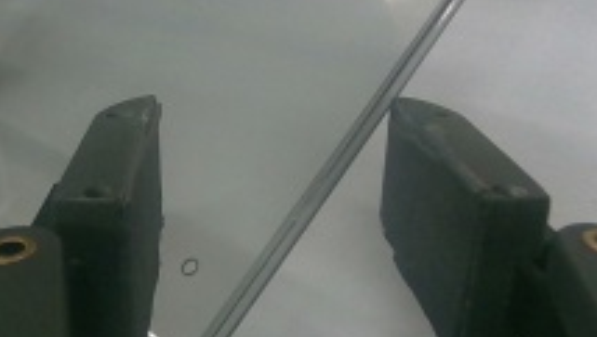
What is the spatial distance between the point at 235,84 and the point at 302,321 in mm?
59

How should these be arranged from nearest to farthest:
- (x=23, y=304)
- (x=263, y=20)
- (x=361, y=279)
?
(x=23, y=304)
(x=361, y=279)
(x=263, y=20)

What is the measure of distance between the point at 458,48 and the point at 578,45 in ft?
0.082

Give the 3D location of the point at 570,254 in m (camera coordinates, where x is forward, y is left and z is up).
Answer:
(0.067, -0.028, -0.009)

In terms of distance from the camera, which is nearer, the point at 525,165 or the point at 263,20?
the point at 525,165

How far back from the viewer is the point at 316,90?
136 mm

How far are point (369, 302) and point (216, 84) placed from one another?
66 millimetres

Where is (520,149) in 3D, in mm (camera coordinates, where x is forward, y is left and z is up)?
(130, -45, 4)

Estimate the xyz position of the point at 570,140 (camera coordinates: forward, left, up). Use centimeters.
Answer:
(12.8, -5.4, 0.6)

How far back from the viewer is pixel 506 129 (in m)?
0.134

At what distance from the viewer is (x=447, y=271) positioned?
78mm

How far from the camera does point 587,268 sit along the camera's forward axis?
2.58 inches

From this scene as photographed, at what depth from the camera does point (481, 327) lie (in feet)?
0.248

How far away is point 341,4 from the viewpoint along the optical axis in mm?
153

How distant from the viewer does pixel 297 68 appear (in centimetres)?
14.3

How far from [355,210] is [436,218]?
5.2 cm

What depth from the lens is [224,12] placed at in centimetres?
16.8

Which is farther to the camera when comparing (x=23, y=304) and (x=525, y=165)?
(x=525, y=165)

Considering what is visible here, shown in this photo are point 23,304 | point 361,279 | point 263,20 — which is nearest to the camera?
point 23,304

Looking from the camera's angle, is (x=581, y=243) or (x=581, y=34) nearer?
(x=581, y=243)

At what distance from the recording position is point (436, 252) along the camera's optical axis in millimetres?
81
